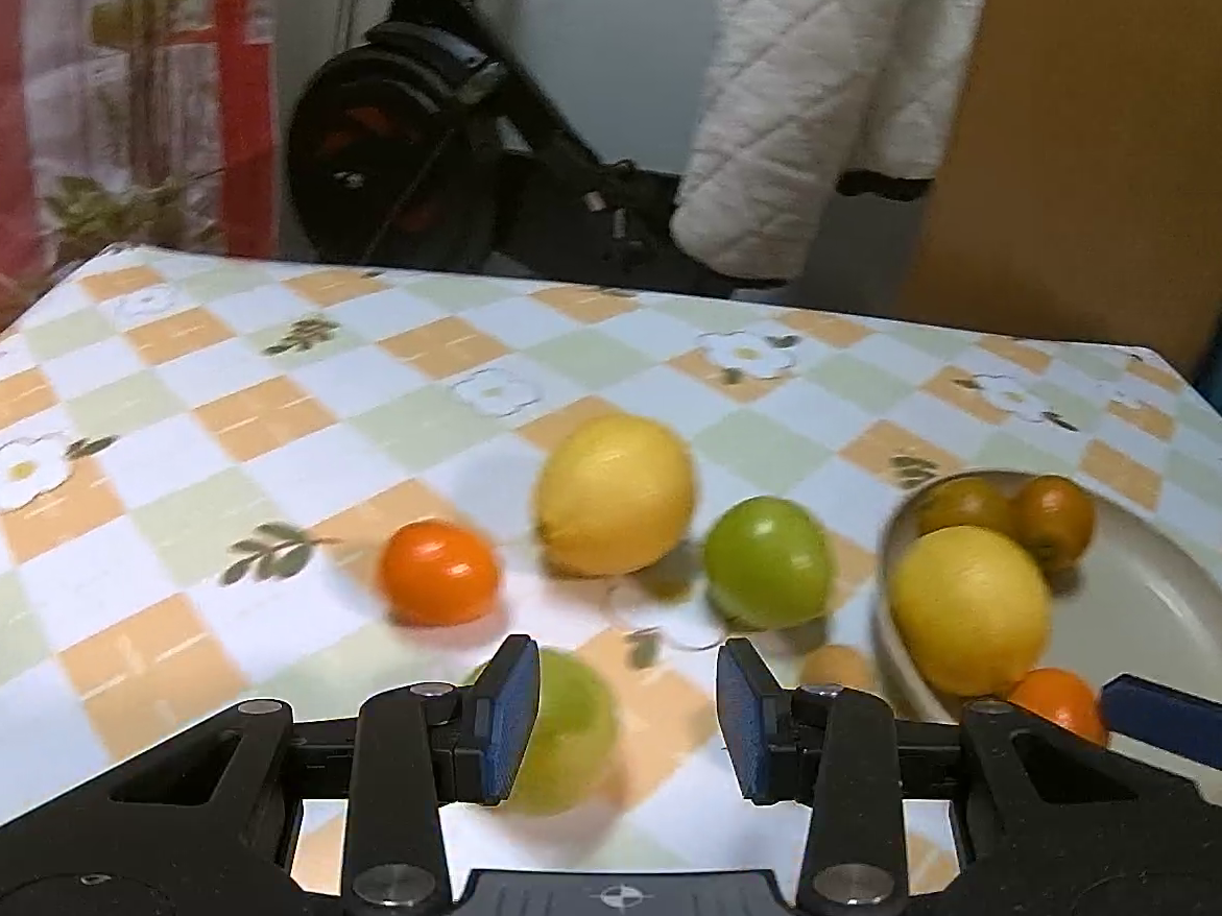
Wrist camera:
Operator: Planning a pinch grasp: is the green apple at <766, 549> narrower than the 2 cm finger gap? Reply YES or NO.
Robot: NO
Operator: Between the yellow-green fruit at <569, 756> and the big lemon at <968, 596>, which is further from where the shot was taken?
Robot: the big lemon
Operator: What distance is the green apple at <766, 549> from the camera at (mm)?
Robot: The camera is 260 mm from the green apple at <766, 549>.
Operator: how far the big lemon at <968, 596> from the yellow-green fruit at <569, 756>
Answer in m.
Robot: Approximately 0.14 m.
